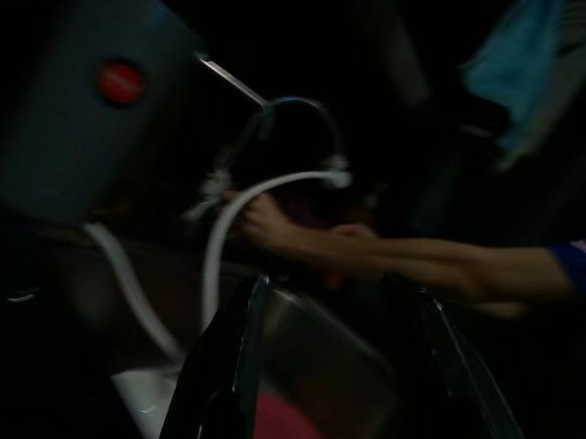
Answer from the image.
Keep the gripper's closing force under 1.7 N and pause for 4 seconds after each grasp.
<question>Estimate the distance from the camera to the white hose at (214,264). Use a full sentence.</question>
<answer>Along the camera's viewing axis, the white hose at (214,264) is 429 millimeters out.</answer>
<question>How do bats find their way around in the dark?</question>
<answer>Many bats use echolocation, making high-pitched calls and listening for the echoes.</answer>
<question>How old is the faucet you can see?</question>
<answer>I can't tell its age from the photo.</answer>
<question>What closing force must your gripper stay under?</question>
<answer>1.7 N</answer>
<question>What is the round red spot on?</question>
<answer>The grey unit at the upper left.</answer>
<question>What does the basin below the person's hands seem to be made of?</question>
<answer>It looks like it's made of shiny metal, probably stainless steel.</answer>
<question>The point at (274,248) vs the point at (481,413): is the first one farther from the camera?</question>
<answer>yes</answer>
